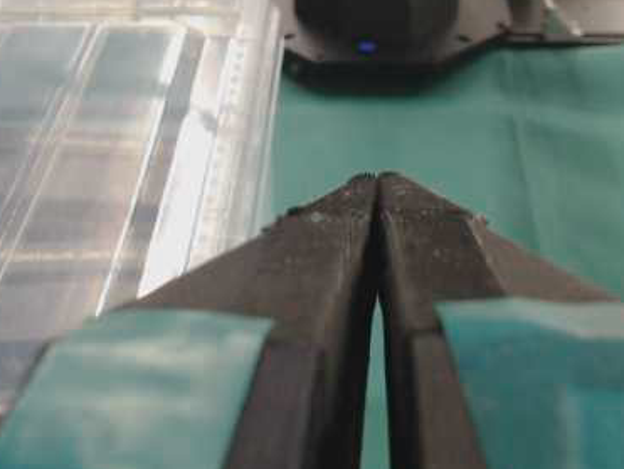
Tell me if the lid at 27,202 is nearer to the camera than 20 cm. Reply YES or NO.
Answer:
NO.
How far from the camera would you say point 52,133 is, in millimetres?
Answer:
496 mm.
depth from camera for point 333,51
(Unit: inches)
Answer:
27.2 in.
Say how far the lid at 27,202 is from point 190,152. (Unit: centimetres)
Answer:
7.5 cm.
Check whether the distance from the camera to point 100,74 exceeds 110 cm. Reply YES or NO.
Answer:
NO.
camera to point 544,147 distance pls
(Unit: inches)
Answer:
25.4 in.
